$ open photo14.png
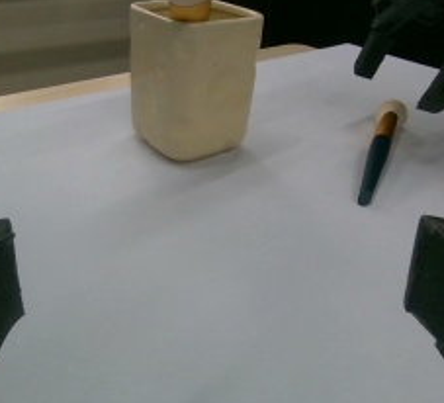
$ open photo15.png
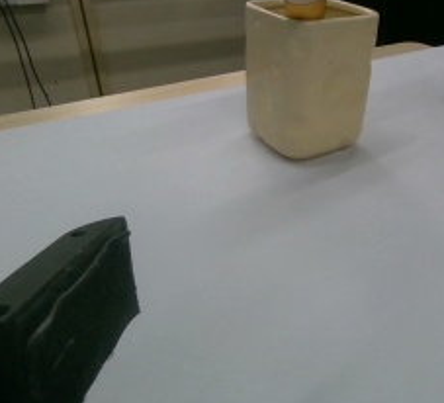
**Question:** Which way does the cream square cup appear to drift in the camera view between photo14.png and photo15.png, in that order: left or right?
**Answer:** right

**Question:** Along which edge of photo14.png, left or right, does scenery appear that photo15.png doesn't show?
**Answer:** right

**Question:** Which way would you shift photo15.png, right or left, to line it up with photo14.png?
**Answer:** left

